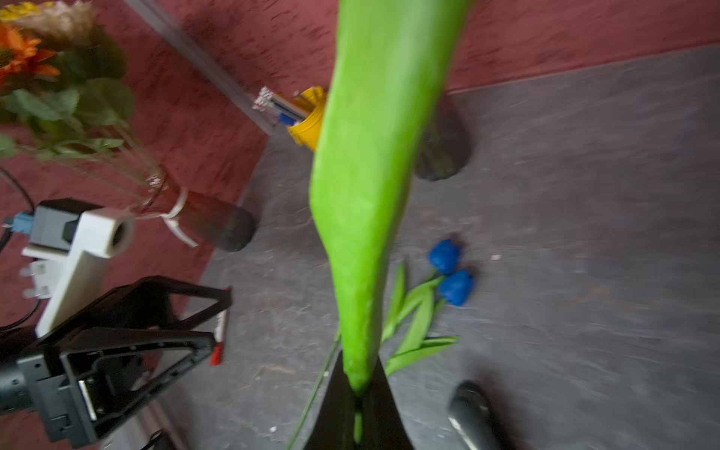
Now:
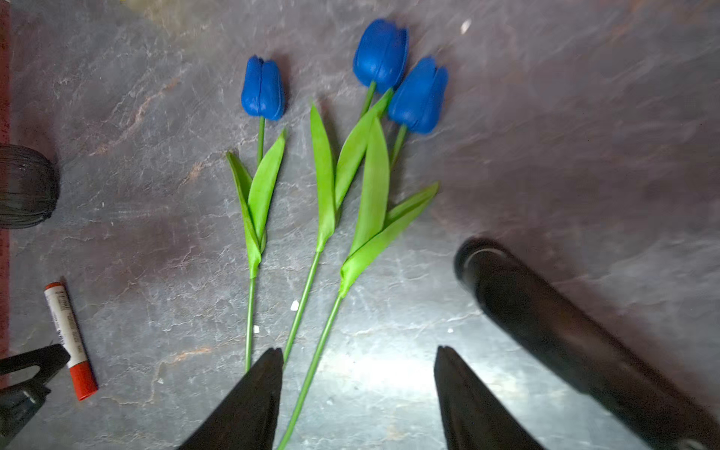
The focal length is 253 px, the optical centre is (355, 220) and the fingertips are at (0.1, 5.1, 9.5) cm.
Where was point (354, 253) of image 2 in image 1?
[398, 355]
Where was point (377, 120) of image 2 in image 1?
[431, 289]
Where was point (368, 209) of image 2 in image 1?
[413, 334]
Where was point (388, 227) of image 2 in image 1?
[422, 349]
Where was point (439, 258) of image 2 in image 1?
[446, 384]
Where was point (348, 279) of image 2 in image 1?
[390, 369]
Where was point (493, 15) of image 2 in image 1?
[513, 258]
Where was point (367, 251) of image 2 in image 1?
[406, 357]
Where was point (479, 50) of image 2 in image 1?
[499, 273]
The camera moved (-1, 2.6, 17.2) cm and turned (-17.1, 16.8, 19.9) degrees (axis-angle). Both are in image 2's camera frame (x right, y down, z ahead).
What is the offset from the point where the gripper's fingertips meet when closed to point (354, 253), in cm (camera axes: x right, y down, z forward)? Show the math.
In image 1: (398, 355)
Lens distortion: small
With the camera's turn undone = (398, 355) rotated by (17.1, -16.8, -19.9) degrees = (350, 261)
Shift in y = 261 − 253 = 8 px, too small to triangulate
Depth by eye ≈ 18.7 cm
Right of the camera ≈ 0.0 cm
Down from the camera ≈ 2.3 cm
Offset = (right, down, depth) − fingertips = (0.0, 2.3, 18.7) − (0.1, 5.1, 9.5) = (-0.1, -2.8, 9.2) cm
Between the fingers? no
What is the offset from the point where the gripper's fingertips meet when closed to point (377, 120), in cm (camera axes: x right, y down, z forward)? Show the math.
In image 1: (431, 289)
Lens distortion: small, but non-square pixels can throw off triangulation
Depth by eye ≈ 16.7 cm
Right of the camera ≈ 1.5 cm
Down from the camera ≈ -6.1 cm
Offset = (right, down, depth) − fingertips = (1.5, -6.1, 16.7) − (0.1, 5.1, 9.5) = (1.4, -11.2, 7.2) cm
Between the fingers? no
